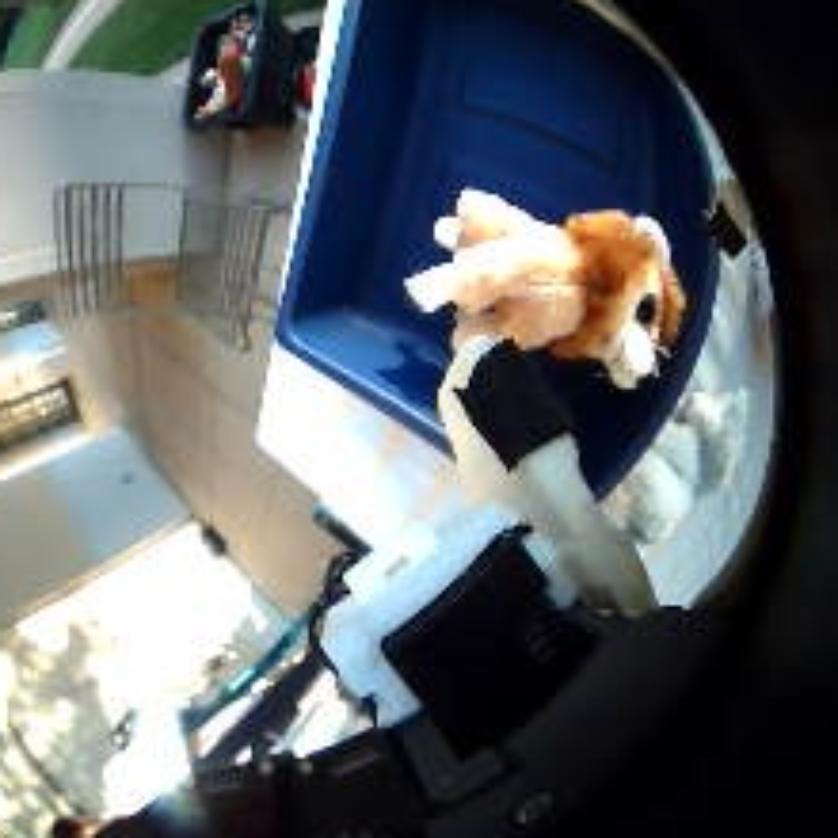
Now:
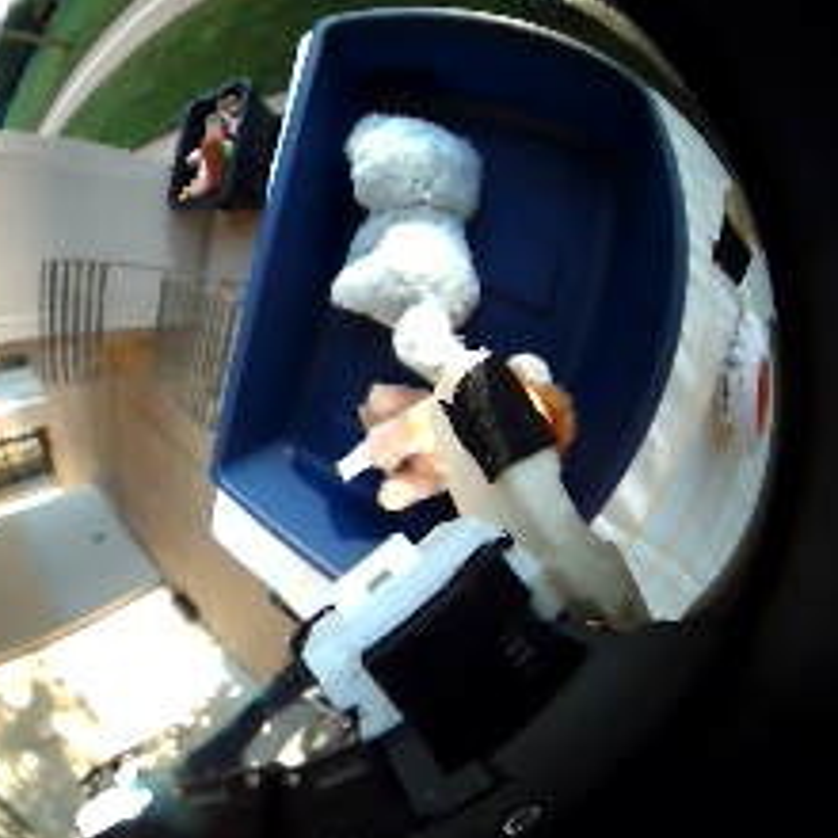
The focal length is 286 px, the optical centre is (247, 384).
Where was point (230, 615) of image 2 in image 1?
[258, 549]
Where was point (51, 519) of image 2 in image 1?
[81, 464]
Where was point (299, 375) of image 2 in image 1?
[369, 222]
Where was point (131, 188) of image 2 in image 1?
[144, 112]
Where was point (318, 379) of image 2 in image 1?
[391, 227]
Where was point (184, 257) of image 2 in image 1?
[204, 178]
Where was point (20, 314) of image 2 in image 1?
[36, 248]
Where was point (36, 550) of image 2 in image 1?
[68, 495]
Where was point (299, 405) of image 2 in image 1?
[368, 262]
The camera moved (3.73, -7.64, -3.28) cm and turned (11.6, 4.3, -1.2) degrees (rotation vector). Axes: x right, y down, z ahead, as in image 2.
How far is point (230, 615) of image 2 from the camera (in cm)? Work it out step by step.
Same point in image 1: (258, 549)
Lens distortion: too large to triangulate
Depth by eye ≈ 199.7 cm
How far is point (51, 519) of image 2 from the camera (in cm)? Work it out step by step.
Same point in image 1: (81, 464)
Lens distortion: too large to triangulate
Depth by eye ≈ 317.0 cm
